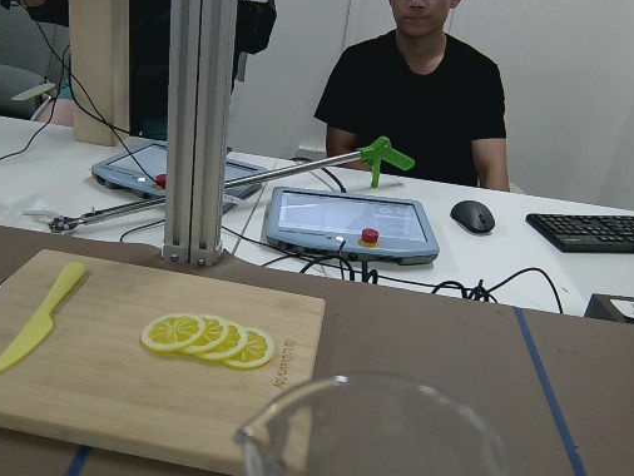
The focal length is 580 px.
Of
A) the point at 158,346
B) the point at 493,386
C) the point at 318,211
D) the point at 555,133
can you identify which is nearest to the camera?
the point at 158,346

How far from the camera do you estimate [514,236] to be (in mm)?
1159

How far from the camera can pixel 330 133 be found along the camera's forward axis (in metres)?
1.641

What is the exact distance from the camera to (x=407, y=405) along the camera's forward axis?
0.220 meters

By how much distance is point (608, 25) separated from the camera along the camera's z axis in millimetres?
2341

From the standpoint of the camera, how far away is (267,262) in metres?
0.928

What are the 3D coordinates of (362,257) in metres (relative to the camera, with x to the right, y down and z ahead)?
(0.076, 0.032, 0.961)

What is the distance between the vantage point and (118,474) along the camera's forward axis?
17.03 inches

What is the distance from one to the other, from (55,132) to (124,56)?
0.822 feet

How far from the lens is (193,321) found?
563mm

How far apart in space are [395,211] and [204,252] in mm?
522

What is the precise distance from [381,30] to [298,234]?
5.542 ft

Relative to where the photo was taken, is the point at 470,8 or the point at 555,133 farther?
the point at 555,133

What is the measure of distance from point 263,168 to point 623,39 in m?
1.896

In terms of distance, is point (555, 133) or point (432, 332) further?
point (555, 133)

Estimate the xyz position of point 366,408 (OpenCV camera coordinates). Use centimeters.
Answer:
(1.9, 6.5, 22.5)

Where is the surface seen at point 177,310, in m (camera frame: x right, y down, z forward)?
(-0.142, 0.073, 0.590)

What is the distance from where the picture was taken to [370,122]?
156.9 cm

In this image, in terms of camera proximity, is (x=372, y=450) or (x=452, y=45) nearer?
(x=372, y=450)

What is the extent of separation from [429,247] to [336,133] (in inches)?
28.17

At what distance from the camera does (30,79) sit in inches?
88.55

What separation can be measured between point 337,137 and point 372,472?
145.0 centimetres

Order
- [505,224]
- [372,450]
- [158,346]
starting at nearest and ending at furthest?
1. [372,450]
2. [158,346]
3. [505,224]
